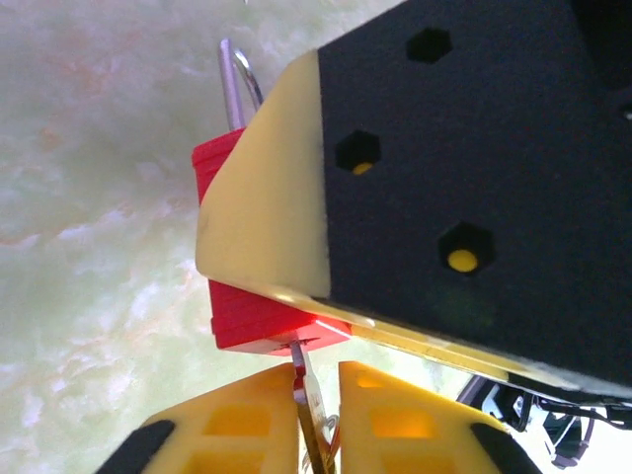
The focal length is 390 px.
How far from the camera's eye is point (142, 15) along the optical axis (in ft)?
0.911

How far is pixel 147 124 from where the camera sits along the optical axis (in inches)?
10.15

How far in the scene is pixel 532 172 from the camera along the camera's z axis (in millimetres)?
40

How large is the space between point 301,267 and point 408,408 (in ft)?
0.135

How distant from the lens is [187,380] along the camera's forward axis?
9.00 inches

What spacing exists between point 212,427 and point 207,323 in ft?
0.602

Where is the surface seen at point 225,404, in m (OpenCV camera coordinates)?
(-0.017, 0.031, 0.071)

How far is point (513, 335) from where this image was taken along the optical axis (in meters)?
0.036

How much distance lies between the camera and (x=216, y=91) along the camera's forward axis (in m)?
0.293

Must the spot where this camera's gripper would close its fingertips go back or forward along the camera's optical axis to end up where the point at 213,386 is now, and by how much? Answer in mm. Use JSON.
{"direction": "forward", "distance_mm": 140}

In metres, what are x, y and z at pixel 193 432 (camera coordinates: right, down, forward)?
(-0.020, 0.031, 0.061)

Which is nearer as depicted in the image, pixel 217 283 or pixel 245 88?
pixel 217 283

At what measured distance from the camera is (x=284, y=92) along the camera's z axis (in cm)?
5.5

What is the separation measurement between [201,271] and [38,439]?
18.7 cm

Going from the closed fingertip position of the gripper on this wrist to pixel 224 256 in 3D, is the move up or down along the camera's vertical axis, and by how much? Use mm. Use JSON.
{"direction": "up", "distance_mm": 27}

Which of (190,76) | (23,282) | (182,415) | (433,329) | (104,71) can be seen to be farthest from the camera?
(190,76)

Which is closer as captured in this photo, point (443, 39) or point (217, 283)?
point (443, 39)

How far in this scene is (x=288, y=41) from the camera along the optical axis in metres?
0.346

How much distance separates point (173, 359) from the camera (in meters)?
0.228

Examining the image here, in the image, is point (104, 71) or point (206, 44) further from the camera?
point (206, 44)

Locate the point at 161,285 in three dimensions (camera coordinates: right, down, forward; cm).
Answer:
(-9.4, 3.0, 23.5)

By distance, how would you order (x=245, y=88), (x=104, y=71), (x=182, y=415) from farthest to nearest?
(x=245, y=88) > (x=104, y=71) > (x=182, y=415)

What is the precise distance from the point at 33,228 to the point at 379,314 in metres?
0.233

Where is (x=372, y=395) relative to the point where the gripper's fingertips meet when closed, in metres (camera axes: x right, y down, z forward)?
(0.010, 0.000, -0.022)

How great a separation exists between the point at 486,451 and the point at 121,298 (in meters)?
0.215

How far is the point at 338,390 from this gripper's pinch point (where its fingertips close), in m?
0.201

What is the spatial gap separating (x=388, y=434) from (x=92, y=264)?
8.05 inches
